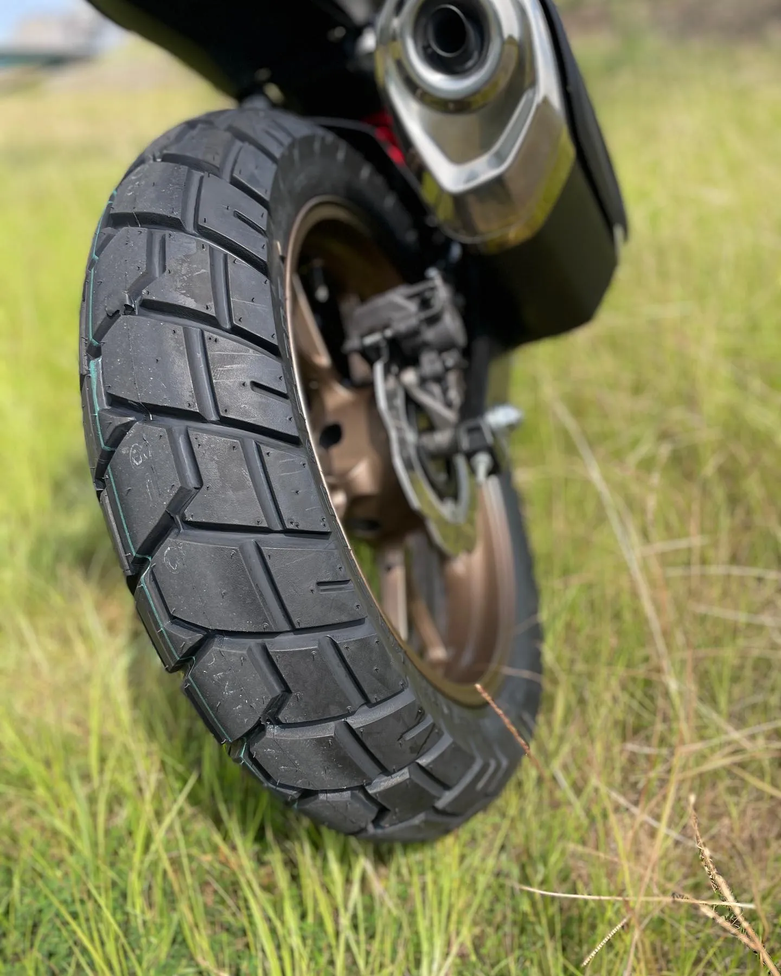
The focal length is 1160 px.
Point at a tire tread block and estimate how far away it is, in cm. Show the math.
Position in the image: (145, 486)
Opposite edges: (136, 557), (151, 424)
Size in the image = √((151 − 136)² + (557 − 424)²) = 134 px
Real size ≈ 8.1 cm
Distance from the camera = focal length × real size ÷ size in the image = 1160 × 8.1 ÷ 134 = 70.1 cm
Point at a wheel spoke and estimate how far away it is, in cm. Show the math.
Position in the image: (308, 334)
Opposite edges: (293, 275), (321, 378)
Size in the image = √((321 − 293)² + (378 − 275)²) = 107 px
Real size ≈ 8.4 cm
Distance from the camera = focal length × real size ÷ size in the image = 1160 × 8.4 ÷ 107 = 91.1 cm
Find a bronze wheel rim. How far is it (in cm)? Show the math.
Position in the image: (367, 483)
Opposite edges: (297, 218), (477, 706)
Size in the image = √((477 − 297)² + (706 − 218)²) = 520 px
Real size ≈ 44.3 cm
Distance from the camera = focal length × real size ÷ size in the image = 1160 × 44.3 ÷ 520 = 98.8 cm
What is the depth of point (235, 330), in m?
0.720
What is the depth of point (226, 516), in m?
0.697
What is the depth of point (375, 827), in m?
0.775
